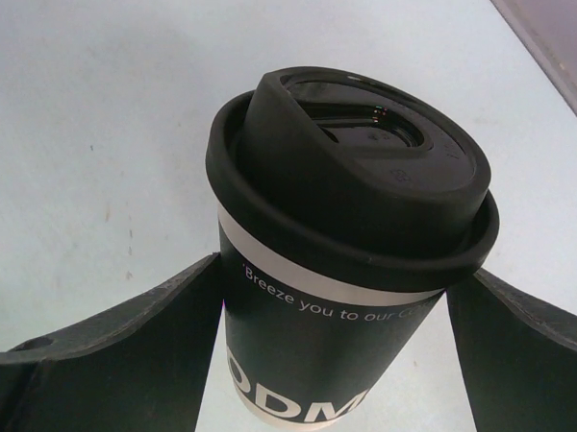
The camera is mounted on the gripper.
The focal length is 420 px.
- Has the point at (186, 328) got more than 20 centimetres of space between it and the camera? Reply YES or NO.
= NO
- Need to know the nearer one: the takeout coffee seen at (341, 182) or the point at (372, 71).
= takeout coffee seen at (341, 182)
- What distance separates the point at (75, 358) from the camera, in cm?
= 7.1
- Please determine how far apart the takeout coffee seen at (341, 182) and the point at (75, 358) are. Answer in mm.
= 57
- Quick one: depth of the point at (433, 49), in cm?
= 32.7
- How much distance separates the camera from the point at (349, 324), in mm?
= 103
